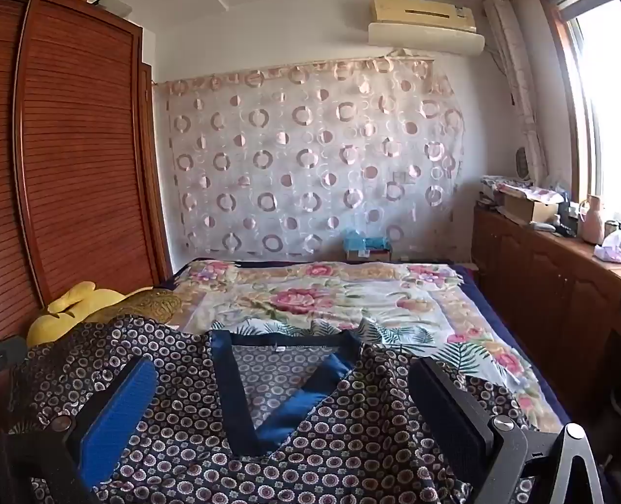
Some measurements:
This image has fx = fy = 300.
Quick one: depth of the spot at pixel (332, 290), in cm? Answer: It's about 125.8 cm away.
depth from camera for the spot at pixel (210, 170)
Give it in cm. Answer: That's 214.3 cm.
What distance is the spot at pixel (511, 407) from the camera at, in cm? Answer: Approximately 28.0 cm.
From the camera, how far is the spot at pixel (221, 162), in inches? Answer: Close to 83.5 in.
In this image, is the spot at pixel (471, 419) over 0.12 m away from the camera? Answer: no
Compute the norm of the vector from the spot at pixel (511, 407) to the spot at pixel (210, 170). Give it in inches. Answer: That's roughly 89.3 in.
